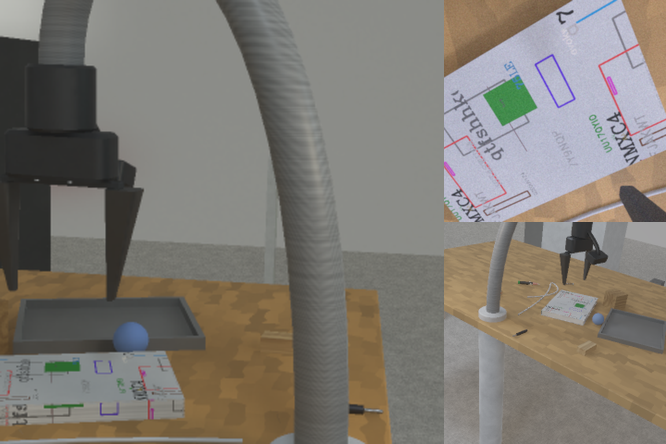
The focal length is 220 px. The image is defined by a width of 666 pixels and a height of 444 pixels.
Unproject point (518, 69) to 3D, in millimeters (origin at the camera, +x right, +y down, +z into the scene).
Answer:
(-29, -34, 177)

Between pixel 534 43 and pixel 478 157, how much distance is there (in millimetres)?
113

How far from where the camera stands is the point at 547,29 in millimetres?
171

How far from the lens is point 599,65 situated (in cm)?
18.4

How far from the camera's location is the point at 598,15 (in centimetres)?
17.2

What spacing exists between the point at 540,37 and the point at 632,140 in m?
0.120

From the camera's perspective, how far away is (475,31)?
0.594 feet

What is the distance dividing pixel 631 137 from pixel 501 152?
0.382ft

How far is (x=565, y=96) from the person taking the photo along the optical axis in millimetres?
189

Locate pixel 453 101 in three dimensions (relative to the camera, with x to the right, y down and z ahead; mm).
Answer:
(-86, -8, 178)

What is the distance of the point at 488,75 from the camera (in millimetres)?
175

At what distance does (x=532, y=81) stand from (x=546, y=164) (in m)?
0.079

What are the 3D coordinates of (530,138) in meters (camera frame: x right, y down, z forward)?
(-0.022, 0.025, 0.197)

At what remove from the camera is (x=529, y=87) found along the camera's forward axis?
0.182m

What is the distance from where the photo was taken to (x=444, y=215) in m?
0.234

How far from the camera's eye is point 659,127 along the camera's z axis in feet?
0.680
